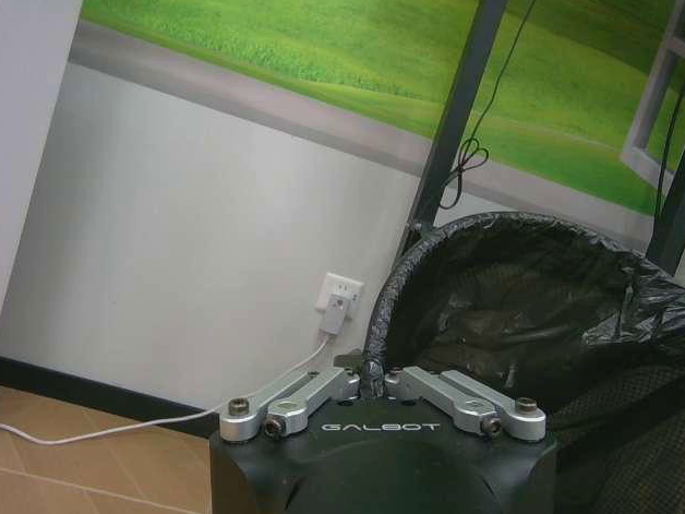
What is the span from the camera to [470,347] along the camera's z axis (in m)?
0.254

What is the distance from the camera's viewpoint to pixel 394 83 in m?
0.914

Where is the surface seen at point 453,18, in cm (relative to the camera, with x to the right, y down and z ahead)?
(23.5, -50.8, 91.0)

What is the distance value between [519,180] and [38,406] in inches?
44.43

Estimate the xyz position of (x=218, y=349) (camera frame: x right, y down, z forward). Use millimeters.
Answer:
(-272, 204, 939)

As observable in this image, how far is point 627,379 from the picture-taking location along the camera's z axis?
239 mm

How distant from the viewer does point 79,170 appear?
88.4cm

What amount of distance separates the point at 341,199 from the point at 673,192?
688 mm

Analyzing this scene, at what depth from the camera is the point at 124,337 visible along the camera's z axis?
92.3cm

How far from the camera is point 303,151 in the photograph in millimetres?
913

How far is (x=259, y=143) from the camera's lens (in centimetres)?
90.5

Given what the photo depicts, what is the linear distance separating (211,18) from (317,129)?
0.307 metres

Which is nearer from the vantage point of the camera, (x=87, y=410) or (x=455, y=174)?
(x=455, y=174)

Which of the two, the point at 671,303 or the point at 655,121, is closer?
the point at 671,303

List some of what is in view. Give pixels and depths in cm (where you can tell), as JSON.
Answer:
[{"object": "white cable", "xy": [314, 354]}, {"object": "black liner", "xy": [518, 312], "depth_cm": 26.0}]

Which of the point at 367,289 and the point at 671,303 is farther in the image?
the point at 367,289

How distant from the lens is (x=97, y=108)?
875 millimetres

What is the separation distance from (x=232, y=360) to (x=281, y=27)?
0.713m
